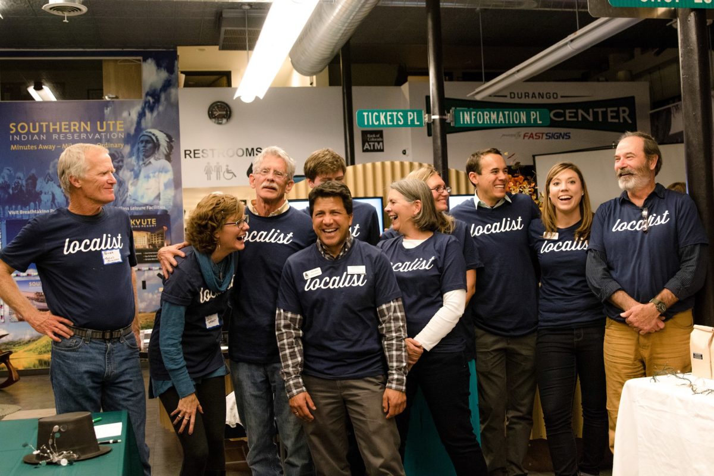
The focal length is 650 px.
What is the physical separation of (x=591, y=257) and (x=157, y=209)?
6782 mm

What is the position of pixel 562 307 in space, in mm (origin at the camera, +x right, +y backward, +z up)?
(952, -3029, -321)

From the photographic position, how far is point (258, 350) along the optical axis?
106 inches

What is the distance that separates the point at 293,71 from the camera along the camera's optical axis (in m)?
10.9

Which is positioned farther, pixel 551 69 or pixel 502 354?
pixel 551 69

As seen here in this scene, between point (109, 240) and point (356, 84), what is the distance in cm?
831

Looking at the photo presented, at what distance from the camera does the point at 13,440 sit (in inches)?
88.3

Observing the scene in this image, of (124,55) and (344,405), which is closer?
(344,405)

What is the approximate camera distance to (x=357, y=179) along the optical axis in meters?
6.50

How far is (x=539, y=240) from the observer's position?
125 inches

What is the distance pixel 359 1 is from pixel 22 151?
205 inches

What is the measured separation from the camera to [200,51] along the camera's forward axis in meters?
9.43

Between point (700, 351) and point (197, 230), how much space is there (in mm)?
1960

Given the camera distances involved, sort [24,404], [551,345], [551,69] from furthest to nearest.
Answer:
[551,69], [24,404], [551,345]

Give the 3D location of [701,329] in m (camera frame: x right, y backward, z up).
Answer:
(1.29, -2.45, -0.34)

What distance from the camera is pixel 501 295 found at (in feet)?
10.2

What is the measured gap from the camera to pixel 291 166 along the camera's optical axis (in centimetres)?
288

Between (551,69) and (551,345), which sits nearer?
(551,345)

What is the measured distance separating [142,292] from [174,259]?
6.34m

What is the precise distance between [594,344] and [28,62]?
820cm

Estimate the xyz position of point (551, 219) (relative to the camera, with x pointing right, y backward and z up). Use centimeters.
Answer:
(94, -317, 9)

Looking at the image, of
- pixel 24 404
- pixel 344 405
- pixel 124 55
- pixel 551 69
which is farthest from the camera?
pixel 551 69

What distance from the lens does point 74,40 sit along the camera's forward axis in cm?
830
